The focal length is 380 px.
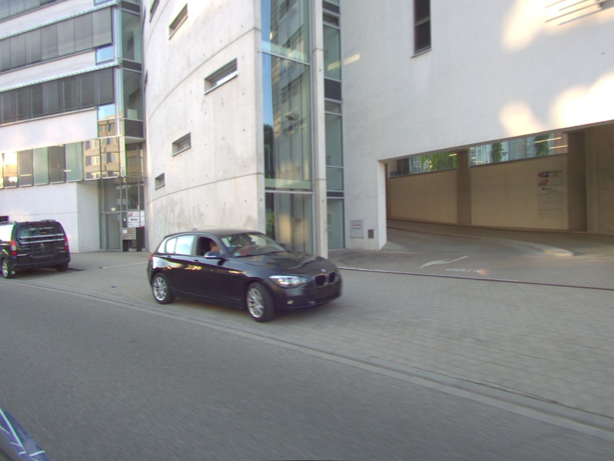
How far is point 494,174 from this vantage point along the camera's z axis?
820 inches

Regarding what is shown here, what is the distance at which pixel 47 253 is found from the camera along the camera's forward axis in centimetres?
1283

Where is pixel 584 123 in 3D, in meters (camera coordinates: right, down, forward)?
(7.43, -2.80, 10.20)

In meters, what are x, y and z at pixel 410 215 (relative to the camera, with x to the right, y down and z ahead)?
(6.71, -0.94, 24.68)

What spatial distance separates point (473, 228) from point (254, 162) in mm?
14446

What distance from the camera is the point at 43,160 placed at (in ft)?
75.4

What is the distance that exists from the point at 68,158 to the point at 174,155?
11102 millimetres

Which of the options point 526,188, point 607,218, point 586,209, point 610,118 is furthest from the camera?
point 526,188

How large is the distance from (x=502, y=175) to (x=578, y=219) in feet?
13.9

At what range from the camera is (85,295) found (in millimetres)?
9038

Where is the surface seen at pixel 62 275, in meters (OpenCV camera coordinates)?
(-8.05, 1.45, 12.66)

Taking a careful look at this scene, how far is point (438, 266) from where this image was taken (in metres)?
10.7

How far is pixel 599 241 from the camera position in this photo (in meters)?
12.9

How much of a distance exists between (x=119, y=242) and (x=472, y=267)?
72.3 feet

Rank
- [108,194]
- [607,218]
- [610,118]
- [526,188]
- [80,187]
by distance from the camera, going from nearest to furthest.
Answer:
[610,118], [607,218], [526,188], [80,187], [108,194]

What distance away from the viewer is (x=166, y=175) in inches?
639

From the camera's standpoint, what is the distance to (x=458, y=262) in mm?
11141

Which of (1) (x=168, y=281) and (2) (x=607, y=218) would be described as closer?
(1) (x=168, y=281)

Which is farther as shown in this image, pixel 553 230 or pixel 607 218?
pixel 553 230

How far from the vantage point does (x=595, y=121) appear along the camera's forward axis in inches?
396

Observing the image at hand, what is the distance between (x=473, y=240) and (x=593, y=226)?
16.8 feet

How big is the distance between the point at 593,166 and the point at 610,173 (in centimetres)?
87

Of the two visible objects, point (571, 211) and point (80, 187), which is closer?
point (571, 211)
